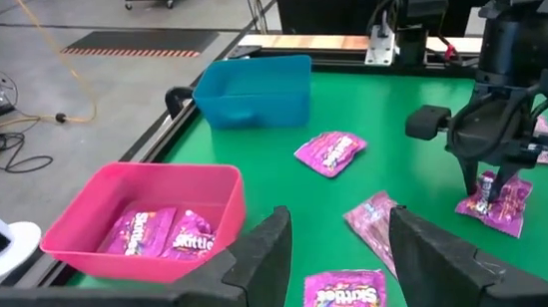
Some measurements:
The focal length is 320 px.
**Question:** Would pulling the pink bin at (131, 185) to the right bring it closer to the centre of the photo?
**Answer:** yes

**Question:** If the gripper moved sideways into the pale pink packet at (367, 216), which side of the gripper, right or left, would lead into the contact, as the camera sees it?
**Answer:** right

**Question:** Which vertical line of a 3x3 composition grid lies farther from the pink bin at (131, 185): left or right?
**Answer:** right

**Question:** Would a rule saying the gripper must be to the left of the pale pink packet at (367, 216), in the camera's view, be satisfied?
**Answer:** yes

